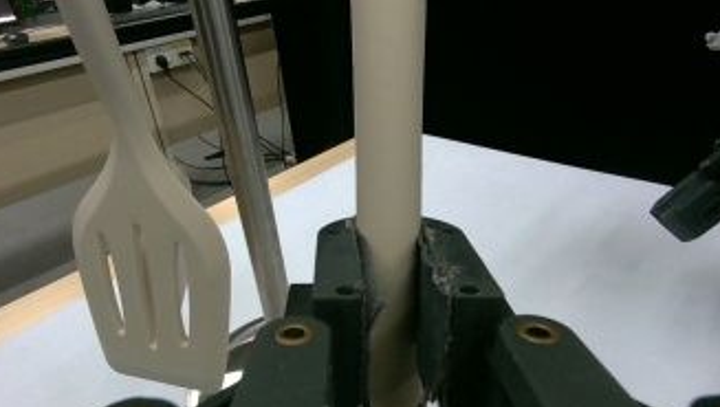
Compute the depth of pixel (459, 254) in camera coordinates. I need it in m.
0.092 metres
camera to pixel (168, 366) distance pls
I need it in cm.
20.3 centimetres
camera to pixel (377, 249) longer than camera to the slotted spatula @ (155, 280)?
No
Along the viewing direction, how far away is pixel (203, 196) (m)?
2.054 metres
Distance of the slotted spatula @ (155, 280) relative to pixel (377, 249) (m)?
0.129 metres
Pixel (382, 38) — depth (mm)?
90 millimetres
